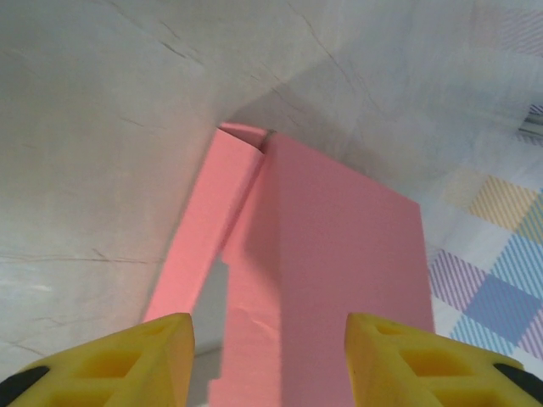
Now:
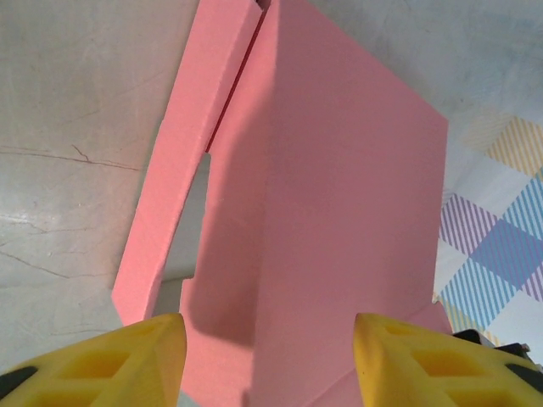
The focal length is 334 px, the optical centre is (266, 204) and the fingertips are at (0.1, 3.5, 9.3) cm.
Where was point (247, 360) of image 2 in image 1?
out of view
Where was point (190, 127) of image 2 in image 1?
[203, 237]
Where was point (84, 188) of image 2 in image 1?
[99, 283]
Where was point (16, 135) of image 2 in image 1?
[48, 245]
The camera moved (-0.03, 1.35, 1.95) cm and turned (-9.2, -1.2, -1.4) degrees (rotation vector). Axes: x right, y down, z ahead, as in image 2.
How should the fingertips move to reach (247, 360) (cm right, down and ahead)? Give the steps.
Match in image 1: out of view, so can't triangulate
Depth by eye ~ 10.8 cm
Right of the camera = (x - centre x) * depth / focal length = (247 - 266) * 10.8 / 334 = -0.6 cm
Down from the camera = (y - centre y) * depth / focal length = (360 - 204) * 10.8 / 334 = 5.0 cm
Offset = (right, down, depth) - fingertips = (-0.6, 5.0, 10.8) - (0.1, 3.5, 9.3) = (-0.7, 1.5, 1.5) cm
Between the fingers? no
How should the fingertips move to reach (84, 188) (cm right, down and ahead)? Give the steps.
Match in image 1: (99, 283)
Lens distortion: small
Corrected for the turn = (99, 283) rotated by (9.2, 1.2, 1.4) degrees = (110, 224)
Parallax in y = 224 - 188 = 36 px
Pixels from centre = 224 - 204 = 20 px
Depth = (focal length * move down - pixels from centre * move ahead) / parallax = (334 * 1.35 - 20 * 1.95) / 36 = (450.9 - 39) / 36 = 411.9 / 36 = 11.4 cm
Right of the camera = (x - centre x) * depth / focal length = (84 - 266) * 11.4 / 334 = -6.2 cm
Down from the camera = (y - centre y) * depth / focal length = (188 - 204) * 11.4 / 334 = -0.5 cm
Offset = (right, down, depth) - fingertips = (-6.2, -0.5, 11.4) - (0.1, 3.5, 9.3) = (-6.3, -4.0, 2.1) cm
Between the fingers? no
